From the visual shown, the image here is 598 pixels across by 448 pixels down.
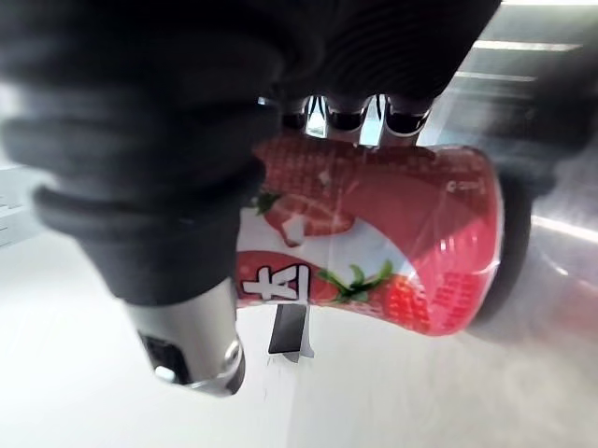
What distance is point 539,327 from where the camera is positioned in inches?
3.44

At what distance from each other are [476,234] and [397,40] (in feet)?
0.19

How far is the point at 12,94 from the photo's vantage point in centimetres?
4.3

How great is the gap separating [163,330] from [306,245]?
0.05 metres

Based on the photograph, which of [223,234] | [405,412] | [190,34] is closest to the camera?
[190,34]

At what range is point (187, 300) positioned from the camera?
0.07 meters

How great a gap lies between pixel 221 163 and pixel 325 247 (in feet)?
0.16

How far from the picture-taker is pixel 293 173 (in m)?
0.09

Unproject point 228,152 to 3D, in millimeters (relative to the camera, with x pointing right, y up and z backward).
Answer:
(-12, 16, -54)

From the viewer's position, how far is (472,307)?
0.290 feet

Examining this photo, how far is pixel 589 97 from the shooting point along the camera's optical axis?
8.0 cm

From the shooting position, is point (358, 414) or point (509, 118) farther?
point (358, 414)

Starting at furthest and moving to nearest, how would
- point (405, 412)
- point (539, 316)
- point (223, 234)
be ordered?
1. point (405, 412)
2. point (539, 316)
3. point (223, 234)

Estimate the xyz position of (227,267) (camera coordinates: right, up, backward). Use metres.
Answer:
(-0.016, -0.008, -0.070)

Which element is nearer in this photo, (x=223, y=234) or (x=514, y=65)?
(x=223, y=234)

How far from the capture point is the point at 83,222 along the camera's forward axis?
5.3 cm

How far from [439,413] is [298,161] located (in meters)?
0.12

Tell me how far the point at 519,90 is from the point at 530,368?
100 mm

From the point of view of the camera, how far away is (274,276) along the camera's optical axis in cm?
9.8

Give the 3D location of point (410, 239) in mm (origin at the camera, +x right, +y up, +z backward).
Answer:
(38, -1, -91)

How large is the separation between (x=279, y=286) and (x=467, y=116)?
4.82 inches

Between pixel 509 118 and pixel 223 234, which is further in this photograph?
pixel 509 118

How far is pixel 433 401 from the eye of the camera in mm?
129
